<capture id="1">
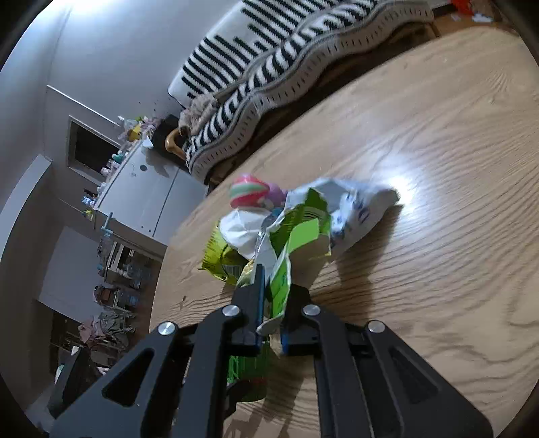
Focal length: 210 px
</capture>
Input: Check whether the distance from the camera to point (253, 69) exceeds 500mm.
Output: Yes
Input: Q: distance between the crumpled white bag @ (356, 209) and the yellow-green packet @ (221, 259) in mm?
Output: That's roughly 181mm.
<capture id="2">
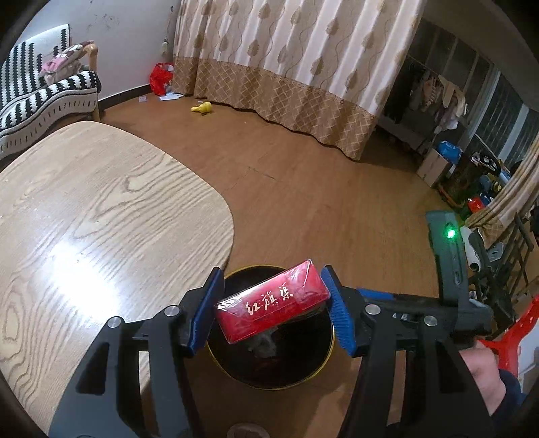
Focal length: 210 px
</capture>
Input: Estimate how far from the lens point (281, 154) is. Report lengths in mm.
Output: Maybe 1244mm.
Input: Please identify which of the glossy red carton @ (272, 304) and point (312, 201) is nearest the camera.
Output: The glossy red carton @ (272, 304) is in front.
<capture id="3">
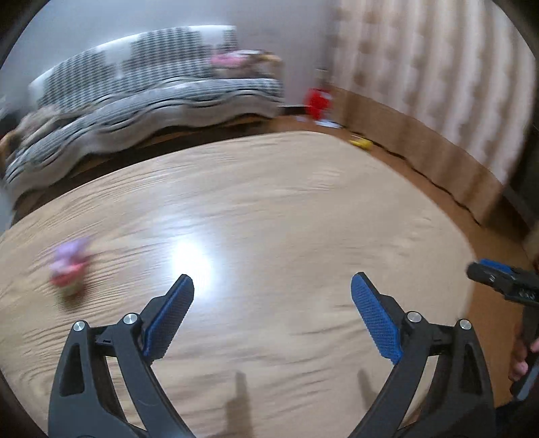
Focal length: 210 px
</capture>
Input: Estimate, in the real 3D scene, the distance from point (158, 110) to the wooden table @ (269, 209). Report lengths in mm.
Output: Just about 791mm.
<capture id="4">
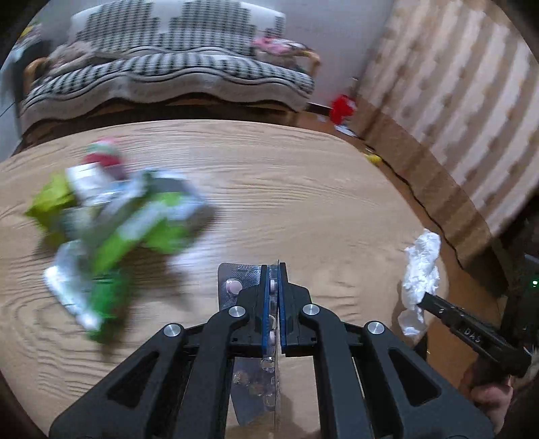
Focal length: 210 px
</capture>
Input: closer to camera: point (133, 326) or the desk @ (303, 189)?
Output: Point (133, 326) is nearer the lens.
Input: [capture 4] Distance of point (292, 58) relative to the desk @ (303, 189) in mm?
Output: Roughly 1168mm.
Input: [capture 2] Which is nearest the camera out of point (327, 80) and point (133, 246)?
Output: I'd say point (133, 246).
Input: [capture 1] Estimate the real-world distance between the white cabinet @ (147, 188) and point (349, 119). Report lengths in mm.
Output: roughly 1479mm
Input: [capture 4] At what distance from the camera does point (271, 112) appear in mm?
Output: Looks like 1036mm.
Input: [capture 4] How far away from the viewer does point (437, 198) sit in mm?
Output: Close to 1361mm.
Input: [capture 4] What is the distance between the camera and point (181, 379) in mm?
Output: Point (181, 379) sits about 50mm away.
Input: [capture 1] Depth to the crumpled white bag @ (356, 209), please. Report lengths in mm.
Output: The depth is 160mm.
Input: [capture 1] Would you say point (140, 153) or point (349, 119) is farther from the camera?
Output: I'd go with point (140, 153).
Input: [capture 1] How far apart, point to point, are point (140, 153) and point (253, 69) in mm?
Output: ~1090mm
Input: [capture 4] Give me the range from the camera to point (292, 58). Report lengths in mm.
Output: It's roughly 1002mm from the lens.
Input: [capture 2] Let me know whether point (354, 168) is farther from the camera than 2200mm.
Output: No
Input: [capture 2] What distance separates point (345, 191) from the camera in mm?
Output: Approximately 1161mm.
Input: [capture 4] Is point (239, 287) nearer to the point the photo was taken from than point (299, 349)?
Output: No
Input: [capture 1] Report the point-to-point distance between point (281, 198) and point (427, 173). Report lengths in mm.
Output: ~172mm
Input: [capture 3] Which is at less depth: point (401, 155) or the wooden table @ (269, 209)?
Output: The wooden table @ (269, 209) is closest.
